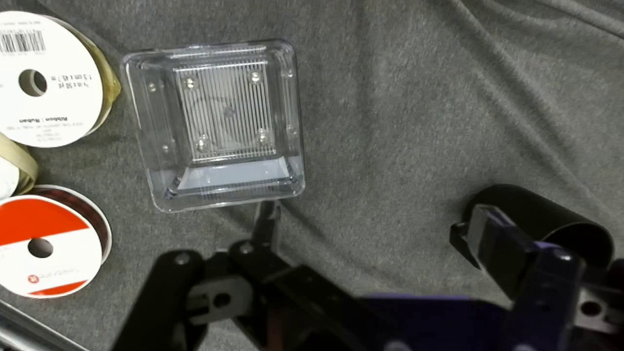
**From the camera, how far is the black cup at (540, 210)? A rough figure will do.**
About 31 cm.

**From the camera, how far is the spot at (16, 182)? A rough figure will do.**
About 30 cm.

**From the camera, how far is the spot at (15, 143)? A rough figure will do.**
About 30 cm.

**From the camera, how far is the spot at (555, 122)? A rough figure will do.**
About 37 cm.

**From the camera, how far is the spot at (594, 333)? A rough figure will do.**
About 12 cm.

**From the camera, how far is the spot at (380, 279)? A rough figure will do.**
About 40 cm.

